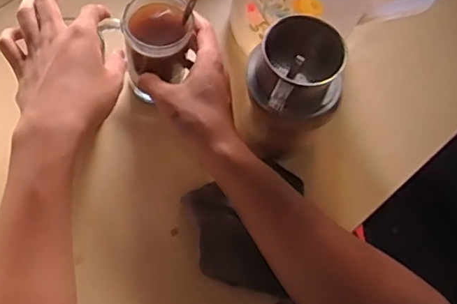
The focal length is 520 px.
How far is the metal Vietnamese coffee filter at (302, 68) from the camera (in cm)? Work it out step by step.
Edges: (297, 14), (298, 120)
Actual span ≈ 9.9 cm
Apparent span = √((298 − 297)² + (120 − 14)²) = 106 px
Depth = focal length × actual span / apparent span = 520 × 9.9 / 106 = 48.6 cm
